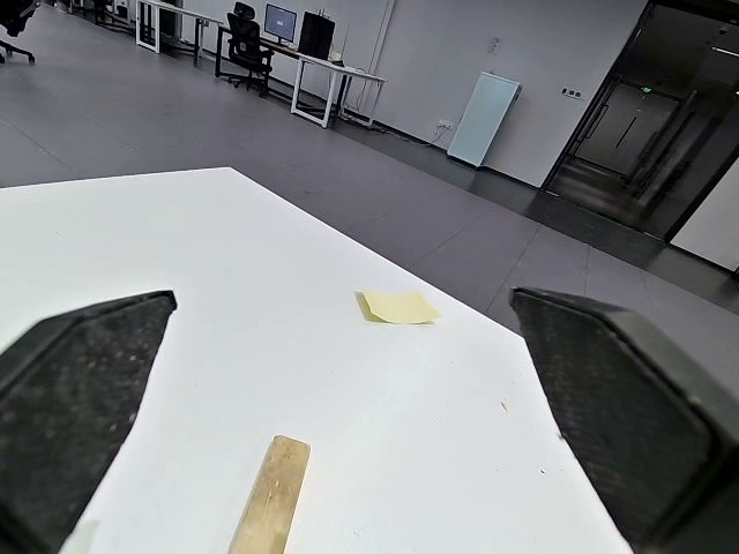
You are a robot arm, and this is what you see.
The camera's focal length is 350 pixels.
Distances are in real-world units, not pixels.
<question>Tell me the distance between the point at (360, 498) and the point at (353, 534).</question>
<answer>Roughly 2.0 cm in a straight line.</answer>
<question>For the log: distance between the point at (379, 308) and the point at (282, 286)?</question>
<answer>It's about 10.7 cm.</answer>
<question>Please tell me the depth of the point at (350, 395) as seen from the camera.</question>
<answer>27.2 cm or so.</answer>
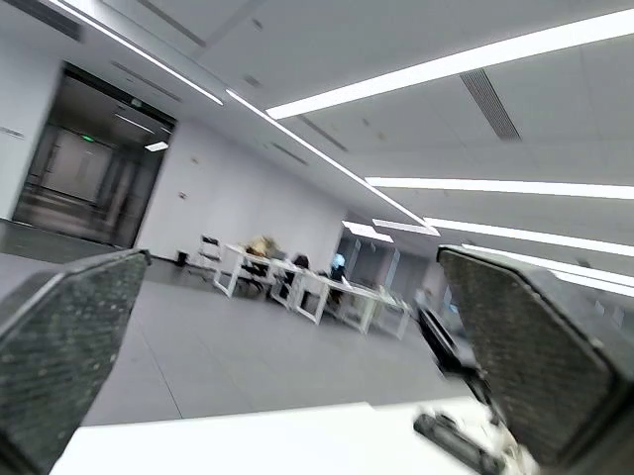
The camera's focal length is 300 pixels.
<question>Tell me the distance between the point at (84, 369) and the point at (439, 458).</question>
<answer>Roughly 81.6 cm in a straight line.</answer>
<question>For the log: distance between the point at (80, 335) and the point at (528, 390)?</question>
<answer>It's about 9.4 cm.</answer>
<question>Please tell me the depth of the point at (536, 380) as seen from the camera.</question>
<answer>5.8 cm or so.</answer>
